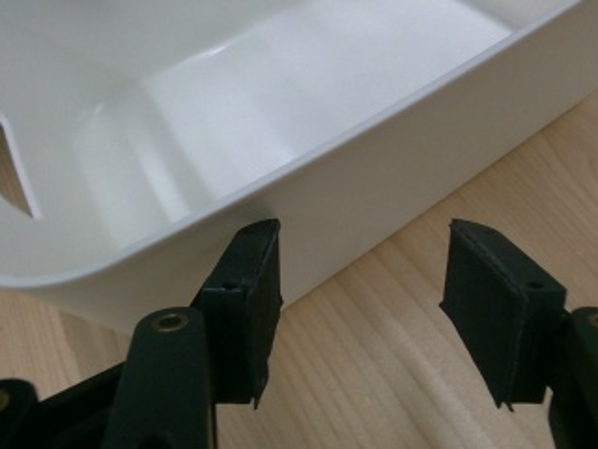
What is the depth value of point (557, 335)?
6.6 cm
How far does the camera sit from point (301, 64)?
25.0 cm
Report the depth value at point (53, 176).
21.9 cm
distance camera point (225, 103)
24.4 cm
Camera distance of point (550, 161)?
18.7 cm
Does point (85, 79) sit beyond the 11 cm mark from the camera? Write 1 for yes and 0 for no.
1
